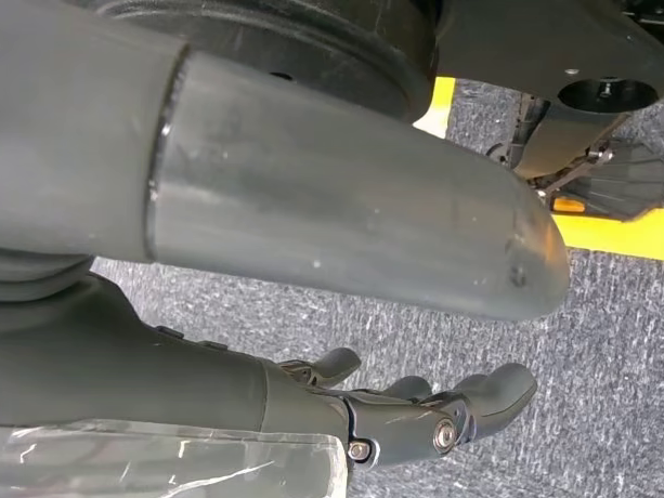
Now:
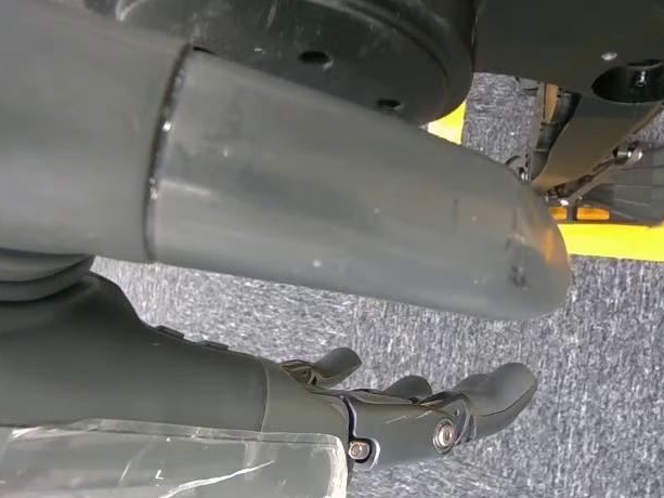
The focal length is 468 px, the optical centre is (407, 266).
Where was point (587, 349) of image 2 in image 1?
[556, 335]
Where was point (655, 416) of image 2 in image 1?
[615, 402]
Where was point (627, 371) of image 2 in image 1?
[592, 359]
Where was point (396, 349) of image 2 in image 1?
[374, 326]
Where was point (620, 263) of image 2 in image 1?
[592, 255]
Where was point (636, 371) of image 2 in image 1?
[600, 359]
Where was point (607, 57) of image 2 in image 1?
[570, 72]
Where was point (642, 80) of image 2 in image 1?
[607, 91]
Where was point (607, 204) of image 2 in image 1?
[583, 196]
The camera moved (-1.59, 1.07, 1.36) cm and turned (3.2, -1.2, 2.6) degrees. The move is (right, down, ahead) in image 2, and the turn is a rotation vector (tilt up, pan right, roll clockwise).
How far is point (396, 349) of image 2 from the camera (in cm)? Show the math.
Match in image 1: (374, 326)
Lens distortion: small
Without the rotation = (374, 326) rotated by (-3.2, 1.2, -2.6) degrees = (387, 354)
Disparity in x = 387 - 396 = -9 px, too small to triangulate
Estimated depth ≈ 73.3 cm
